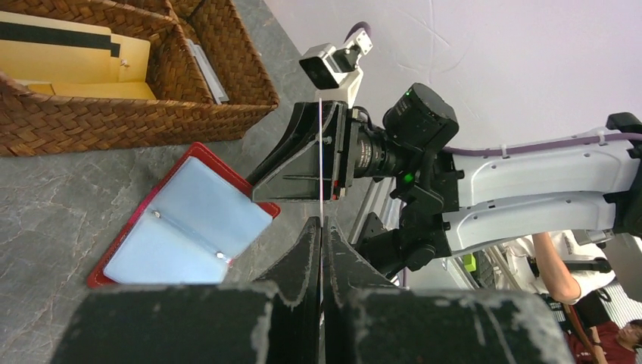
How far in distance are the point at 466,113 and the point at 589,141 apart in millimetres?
328

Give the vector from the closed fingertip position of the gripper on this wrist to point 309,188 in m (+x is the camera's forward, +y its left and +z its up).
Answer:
(0.173, 0.015, 0.013)

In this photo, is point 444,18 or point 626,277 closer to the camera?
point 444,18

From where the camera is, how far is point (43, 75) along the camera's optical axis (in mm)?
261

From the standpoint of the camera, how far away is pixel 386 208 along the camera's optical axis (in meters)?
0.70

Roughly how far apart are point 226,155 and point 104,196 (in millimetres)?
152

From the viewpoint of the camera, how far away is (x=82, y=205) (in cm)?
25.9

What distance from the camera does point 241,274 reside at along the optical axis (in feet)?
1.14

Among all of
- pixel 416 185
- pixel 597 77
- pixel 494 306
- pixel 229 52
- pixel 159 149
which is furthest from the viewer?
pixel 597 77

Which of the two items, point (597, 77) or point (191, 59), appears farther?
point (597, 77)

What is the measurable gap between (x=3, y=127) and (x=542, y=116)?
0.77m

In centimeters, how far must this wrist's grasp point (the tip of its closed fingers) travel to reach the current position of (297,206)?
32.5

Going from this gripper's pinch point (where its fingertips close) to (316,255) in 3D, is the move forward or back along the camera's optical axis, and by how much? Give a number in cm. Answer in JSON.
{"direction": "back", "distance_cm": 5.2}

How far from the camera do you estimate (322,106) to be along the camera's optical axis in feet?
1.06

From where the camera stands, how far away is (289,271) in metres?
0.09

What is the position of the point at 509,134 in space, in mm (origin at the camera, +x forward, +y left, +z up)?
(670, -377, 100)

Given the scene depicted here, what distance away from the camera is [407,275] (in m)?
0.65

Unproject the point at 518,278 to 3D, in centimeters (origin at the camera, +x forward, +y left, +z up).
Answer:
(132.4, -78.5, -38.9)

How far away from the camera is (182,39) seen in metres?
0.32

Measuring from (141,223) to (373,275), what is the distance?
26.3 centimetres

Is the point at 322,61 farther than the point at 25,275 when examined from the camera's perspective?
Yes

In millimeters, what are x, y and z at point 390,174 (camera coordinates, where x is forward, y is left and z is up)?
(394, -77, 10)

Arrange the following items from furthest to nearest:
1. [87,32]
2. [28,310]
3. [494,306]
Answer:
[87,32] → [28,310] → [494,306]

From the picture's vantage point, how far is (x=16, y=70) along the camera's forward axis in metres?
0.25

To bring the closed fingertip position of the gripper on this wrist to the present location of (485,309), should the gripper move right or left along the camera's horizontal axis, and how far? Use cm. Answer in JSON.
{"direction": "right", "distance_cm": 1.8}

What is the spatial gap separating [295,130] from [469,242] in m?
0.29

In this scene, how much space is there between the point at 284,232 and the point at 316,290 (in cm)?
36.2
